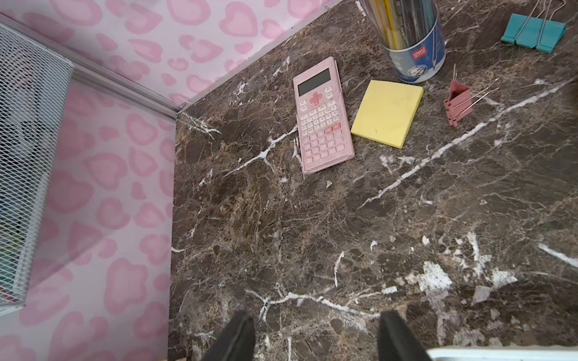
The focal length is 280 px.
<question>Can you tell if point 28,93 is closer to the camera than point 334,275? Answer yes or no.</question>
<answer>no</answer>
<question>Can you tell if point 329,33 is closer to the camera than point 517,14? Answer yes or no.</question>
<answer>no</answer>
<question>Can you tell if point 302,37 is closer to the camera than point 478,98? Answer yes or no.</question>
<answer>no</answer>
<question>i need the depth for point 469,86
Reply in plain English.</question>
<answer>The camera is separated from point 469,86 by 30.3 cm.</answer>
